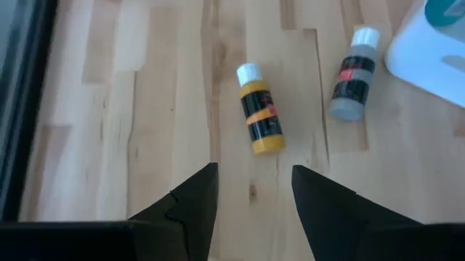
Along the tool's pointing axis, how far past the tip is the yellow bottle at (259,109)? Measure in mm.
139
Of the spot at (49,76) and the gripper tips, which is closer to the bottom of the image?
the gripper tips
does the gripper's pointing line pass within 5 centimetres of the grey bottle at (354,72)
no
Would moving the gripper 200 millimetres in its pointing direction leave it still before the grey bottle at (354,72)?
no
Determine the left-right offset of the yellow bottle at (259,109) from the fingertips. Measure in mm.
15 to the right
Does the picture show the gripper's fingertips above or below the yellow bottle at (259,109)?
below
